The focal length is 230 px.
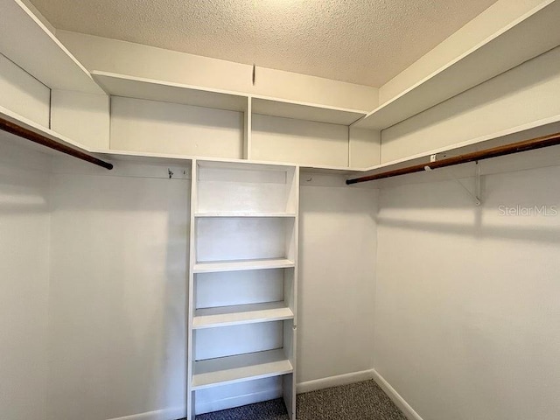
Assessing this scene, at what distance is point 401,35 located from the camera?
146 cm

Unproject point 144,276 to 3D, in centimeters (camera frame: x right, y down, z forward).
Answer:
(-96, 48, 167)

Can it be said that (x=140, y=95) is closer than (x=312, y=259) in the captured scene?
Yes

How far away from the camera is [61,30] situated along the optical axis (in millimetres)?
1490

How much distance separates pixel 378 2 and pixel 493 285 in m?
1.61

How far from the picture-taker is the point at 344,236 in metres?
2.09

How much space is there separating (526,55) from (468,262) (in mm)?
1063

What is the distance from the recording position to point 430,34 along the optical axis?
1.45m

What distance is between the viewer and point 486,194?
1281 mm

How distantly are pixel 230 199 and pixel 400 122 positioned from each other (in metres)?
1.51

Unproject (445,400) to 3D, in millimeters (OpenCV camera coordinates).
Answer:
(1056, 1211, 1492)

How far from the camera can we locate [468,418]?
135cm

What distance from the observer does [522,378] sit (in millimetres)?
1119

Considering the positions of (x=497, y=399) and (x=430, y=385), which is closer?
(x=497, y=399)

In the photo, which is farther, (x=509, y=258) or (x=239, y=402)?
(x=239, y=402)

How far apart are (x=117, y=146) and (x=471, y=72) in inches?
84.8

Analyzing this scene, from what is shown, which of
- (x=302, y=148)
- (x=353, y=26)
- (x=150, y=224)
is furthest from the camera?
(x=302, y=148)

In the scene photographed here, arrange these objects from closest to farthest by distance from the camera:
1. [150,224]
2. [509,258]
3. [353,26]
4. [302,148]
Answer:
[509,258]
[353,26]
[150,224]
[302,148]

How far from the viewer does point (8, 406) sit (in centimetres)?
118

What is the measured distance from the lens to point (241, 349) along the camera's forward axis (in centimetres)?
184

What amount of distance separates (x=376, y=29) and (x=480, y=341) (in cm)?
190

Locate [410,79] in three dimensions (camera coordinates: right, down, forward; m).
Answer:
(0.99, -0.99, 1.77)

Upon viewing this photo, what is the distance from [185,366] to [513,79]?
2670 mm
